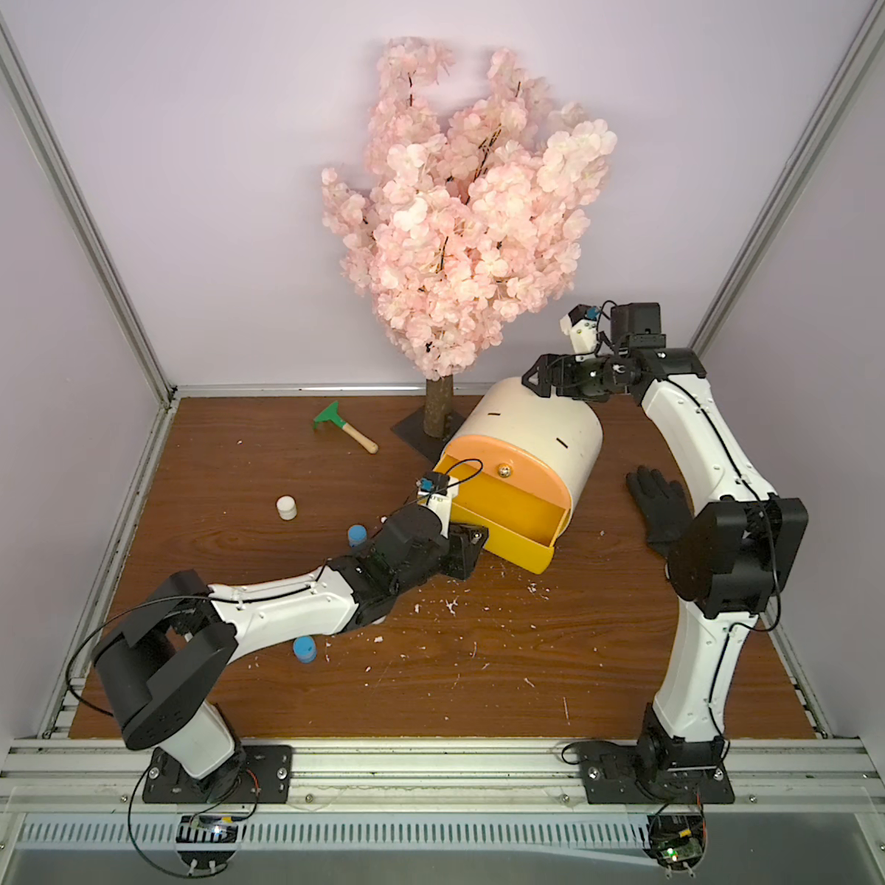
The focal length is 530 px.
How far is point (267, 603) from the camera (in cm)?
52.0
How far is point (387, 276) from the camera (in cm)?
69.8
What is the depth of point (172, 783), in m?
0.74
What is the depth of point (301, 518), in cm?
101.5
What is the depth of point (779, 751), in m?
0.78
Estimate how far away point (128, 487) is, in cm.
113.2
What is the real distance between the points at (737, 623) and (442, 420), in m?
0.62
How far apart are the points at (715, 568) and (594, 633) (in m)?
0.39
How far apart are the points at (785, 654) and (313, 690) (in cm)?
78.8
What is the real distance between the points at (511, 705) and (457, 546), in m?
0.28
